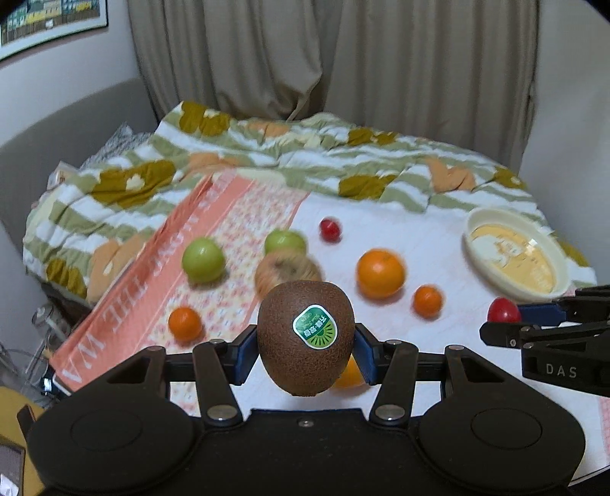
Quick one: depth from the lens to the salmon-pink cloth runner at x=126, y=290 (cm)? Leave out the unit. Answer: 29
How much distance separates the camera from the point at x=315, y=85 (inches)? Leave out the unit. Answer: 45
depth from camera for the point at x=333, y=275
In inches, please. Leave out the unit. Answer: 14
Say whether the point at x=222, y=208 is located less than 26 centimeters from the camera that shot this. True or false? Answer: false
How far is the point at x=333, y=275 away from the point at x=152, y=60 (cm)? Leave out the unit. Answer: 170
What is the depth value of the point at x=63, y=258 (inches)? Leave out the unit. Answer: 27
